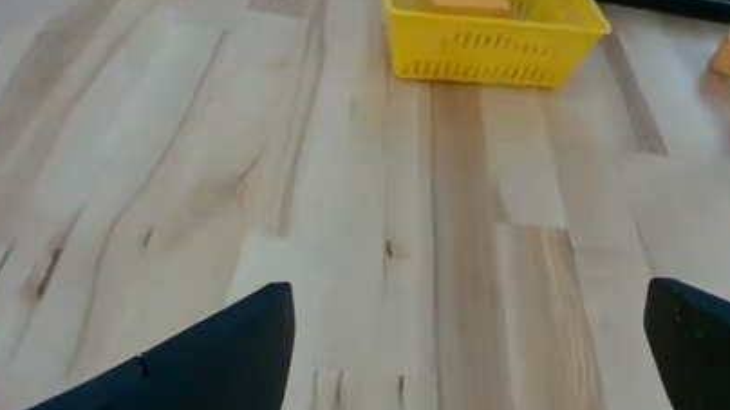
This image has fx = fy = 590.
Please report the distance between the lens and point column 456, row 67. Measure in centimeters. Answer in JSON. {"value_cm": 39.8}
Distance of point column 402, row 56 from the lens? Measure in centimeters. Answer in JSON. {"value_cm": 38.8}
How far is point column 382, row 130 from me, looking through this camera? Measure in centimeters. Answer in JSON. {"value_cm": 36.5}
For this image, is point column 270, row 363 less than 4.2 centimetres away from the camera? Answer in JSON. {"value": false}
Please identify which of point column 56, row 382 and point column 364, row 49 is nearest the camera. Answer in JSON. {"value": "point column 56, row 382"}
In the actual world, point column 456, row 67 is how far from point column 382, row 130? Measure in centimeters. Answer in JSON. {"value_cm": 7.8}
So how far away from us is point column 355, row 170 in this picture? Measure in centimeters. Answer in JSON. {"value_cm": 33.9}
